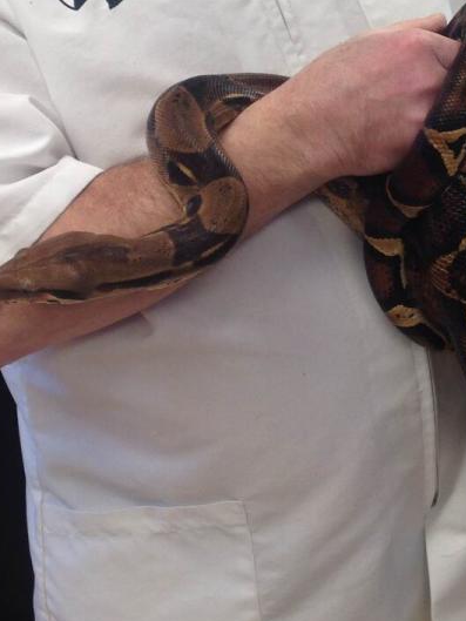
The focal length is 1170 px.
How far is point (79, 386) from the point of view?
1293mm

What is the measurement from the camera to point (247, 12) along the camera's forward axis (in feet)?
4.24

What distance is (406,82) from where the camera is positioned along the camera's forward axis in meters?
1.13

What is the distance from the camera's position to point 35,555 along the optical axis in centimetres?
144

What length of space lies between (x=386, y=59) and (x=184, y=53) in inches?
9.8

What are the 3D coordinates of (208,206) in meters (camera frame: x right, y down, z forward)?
(-0.02, -0.10, 1.16)

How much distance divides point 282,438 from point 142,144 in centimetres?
35

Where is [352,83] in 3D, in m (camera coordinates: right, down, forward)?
(0.12, -0.22, 1.12)

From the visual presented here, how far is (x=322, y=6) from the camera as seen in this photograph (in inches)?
51.9

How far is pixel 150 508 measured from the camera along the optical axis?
132 cm

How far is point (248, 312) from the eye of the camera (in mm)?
1271

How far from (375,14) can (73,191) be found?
437 mm

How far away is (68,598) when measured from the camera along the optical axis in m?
1.40

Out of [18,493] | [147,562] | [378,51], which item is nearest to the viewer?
[378,51]

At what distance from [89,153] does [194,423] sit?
31 centimetres

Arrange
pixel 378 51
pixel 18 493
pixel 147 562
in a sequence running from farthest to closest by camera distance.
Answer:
pixel 18 493
pixel 147 562
pixel 378 51

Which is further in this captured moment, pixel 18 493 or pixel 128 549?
pixel 18 493

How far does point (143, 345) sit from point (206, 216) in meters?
0.18

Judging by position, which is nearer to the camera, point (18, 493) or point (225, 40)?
point (225, 40)

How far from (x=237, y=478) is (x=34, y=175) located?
40 centimetres

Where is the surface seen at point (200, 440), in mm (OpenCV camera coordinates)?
(-35, 138, 1290)

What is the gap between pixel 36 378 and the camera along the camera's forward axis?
1327 mm

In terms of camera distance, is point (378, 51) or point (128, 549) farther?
point (128, 549)
